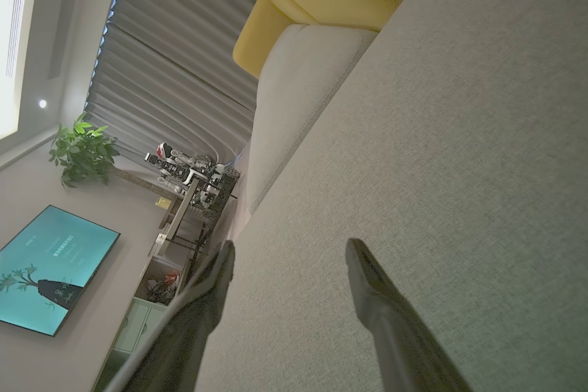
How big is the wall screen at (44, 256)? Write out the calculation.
Physical size ≈ 108.1 cm
Opposite edges: (0, 320), (74, 214)
Size in pixels = √((74 − 0)² + (320 − 214)²) = 129 px
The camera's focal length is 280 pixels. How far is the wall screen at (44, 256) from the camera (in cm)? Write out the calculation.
Distance = focal length × physical size ÷ size in pixels = 280 × 108.1 ÷ 129 = 234.6 cm
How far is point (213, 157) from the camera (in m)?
4.04
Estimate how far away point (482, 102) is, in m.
0.18
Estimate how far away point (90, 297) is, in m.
2.32
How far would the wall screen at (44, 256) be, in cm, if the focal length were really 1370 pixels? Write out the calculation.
Distance = focal length × physical size ÷ size in pixels = 1370 × 108.1 ÷ 129 = 1148.0 cm
